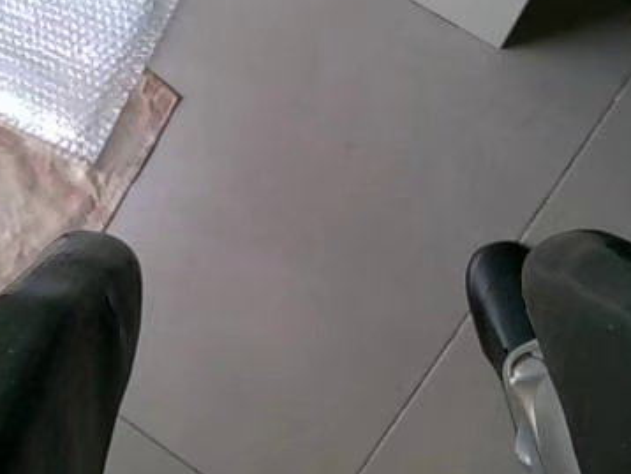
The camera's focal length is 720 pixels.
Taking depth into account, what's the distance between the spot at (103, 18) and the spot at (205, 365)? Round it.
About 34 cm.
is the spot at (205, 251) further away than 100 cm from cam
No.
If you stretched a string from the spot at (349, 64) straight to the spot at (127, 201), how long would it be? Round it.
About 25 cm.
